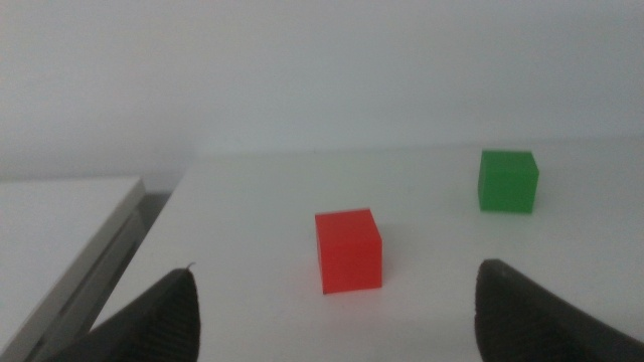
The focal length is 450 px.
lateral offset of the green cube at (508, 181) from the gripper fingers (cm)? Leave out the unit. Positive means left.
-18.4
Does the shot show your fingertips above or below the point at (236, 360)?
above
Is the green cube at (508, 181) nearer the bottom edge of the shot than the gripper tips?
no
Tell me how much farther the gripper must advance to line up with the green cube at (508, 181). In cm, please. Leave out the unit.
32.4
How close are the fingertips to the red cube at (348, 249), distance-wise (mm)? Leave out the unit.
247
